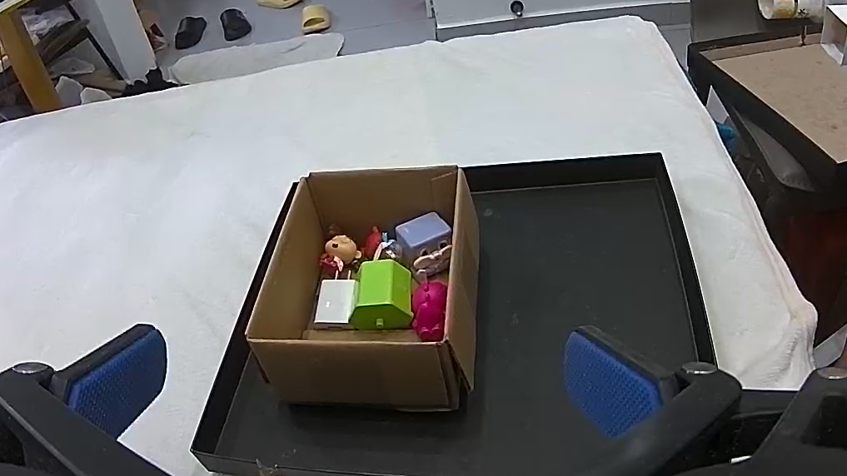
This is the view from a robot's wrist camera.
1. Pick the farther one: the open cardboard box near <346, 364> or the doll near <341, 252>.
That's the doll.
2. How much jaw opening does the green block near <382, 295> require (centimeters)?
It measures about 4.4 centimeters.
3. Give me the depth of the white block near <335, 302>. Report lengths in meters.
0.520 meters, roughly.
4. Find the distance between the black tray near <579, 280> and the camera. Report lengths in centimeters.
I'd say 50.2 centimeters.
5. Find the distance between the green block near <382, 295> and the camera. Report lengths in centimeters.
That's 48.2 centimeters.
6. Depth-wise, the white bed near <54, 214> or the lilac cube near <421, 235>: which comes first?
Looks like the lilac cube.
